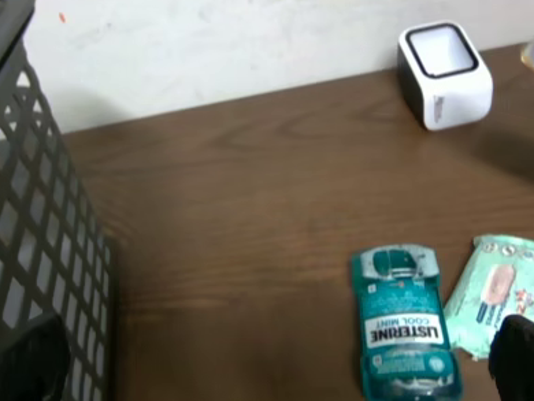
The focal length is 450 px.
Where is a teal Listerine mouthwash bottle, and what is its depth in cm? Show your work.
Location: (411, 375)
Endpoints: (362, 341), (445, 332)
Span in pixels = √((445 − 362)² + (341 − 332)²) = 83 px
Actual span ≈ 6.4 cm
Depth = focal length × actual span / span in pixels = 450 × 6.4 / 83 = 34.7 cm
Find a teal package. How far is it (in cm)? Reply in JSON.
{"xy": [516, 266], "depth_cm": 37.3}
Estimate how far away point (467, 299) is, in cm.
36.6
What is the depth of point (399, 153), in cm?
53.8
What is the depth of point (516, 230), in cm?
43.5
